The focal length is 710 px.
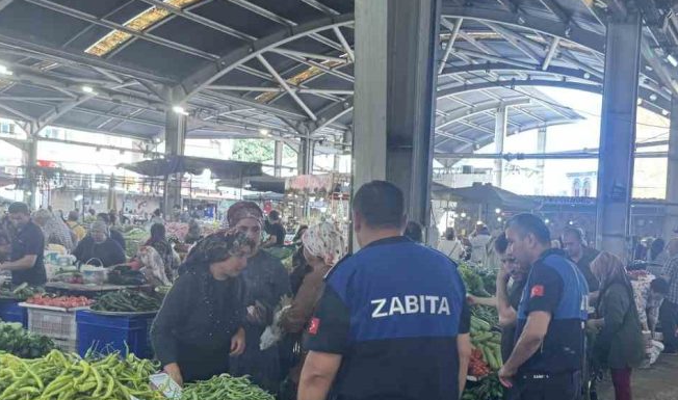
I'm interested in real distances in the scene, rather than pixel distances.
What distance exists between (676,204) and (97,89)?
18.1 metres

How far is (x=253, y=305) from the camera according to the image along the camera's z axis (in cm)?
503

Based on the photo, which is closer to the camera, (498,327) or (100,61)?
(498,327)

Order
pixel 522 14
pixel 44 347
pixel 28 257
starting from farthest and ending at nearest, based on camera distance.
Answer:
1. pixel 522 14
2. pixel 28 257
3. pixel 44 347

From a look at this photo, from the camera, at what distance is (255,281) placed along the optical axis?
5116mm

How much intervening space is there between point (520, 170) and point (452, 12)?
21.9m

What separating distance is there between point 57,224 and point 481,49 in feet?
46.8

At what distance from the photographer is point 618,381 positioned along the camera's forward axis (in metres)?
6.07

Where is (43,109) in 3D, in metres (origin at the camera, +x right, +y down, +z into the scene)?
(-11.89, -3.61, 30.59)

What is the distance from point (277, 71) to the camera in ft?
79.1

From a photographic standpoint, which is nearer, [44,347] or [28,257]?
[44,347]

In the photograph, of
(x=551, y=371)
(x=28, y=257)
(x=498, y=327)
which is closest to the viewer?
(x=551, y=371)

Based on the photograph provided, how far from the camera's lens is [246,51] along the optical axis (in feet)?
71.0

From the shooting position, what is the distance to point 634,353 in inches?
228

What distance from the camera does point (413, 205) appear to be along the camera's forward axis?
4.85 m

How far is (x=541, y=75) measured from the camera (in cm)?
2260

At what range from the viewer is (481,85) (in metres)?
24.7

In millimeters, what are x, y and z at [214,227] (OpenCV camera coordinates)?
(-3511, 798, 20793)

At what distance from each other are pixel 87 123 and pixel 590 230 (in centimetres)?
2185

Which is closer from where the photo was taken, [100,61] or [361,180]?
[361,180]

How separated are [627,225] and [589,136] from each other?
84.8 feet

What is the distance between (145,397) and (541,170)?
4024cm

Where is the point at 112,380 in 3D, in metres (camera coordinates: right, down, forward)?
(-0.89, 0.72, 2.89)
